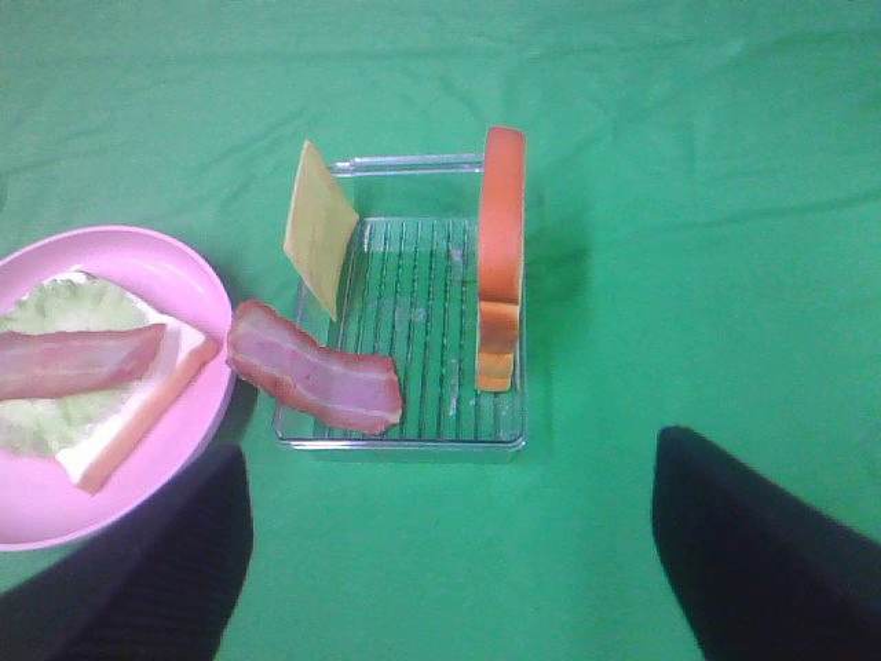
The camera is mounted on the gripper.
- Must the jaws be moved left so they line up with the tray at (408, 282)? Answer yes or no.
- Yes.
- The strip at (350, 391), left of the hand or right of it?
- Left.
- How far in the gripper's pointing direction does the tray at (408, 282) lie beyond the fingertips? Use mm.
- Still 321 millimetres.
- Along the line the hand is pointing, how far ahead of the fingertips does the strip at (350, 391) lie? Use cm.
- 24.5 centimetres.
